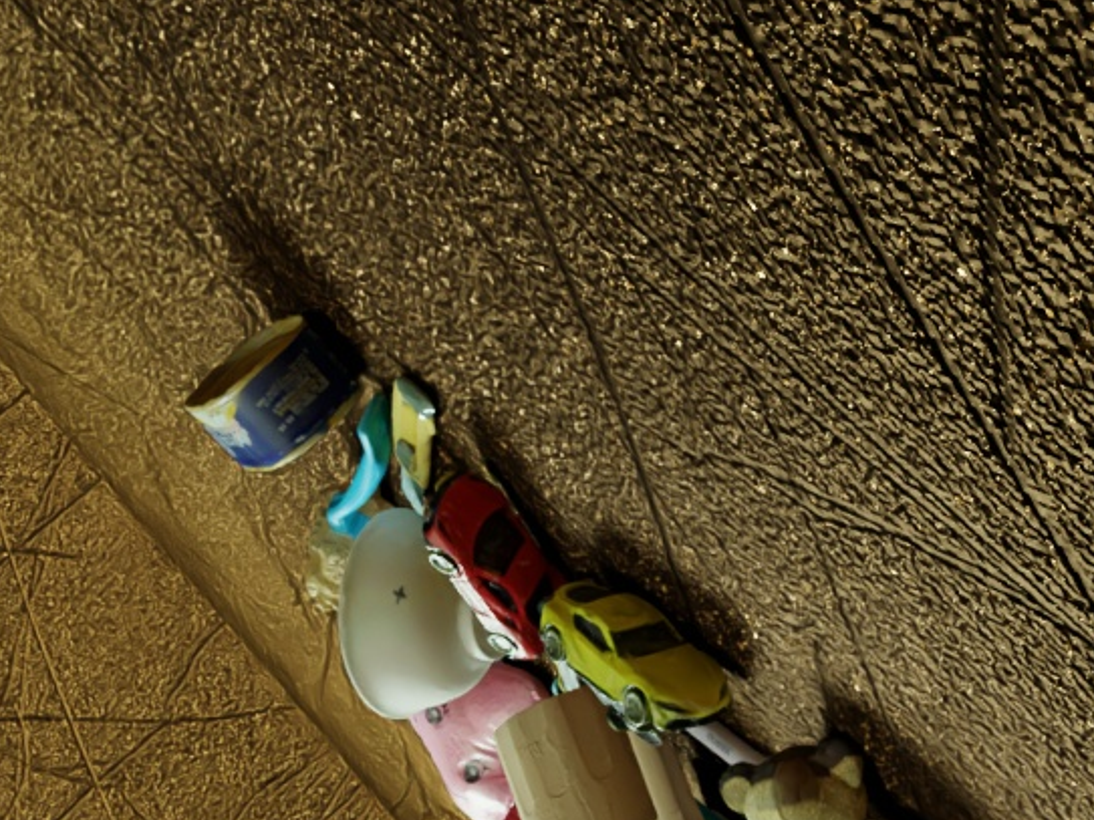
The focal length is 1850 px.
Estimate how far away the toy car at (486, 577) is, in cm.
90.2
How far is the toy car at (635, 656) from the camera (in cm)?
82.9
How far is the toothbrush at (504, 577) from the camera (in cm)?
100.8
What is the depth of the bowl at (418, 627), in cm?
102.1
